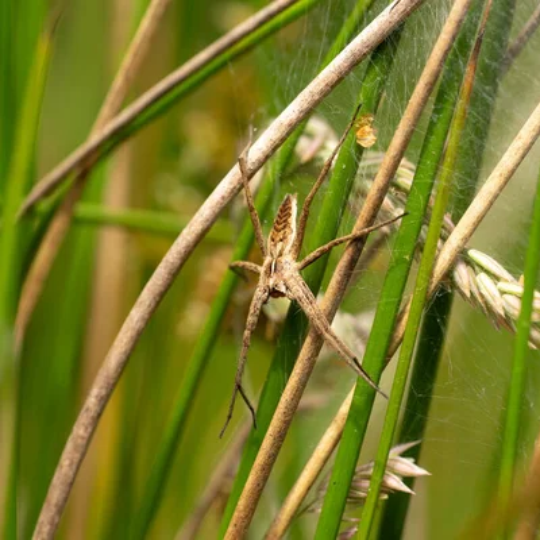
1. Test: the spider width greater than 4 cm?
No
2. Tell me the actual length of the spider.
4.1 cm
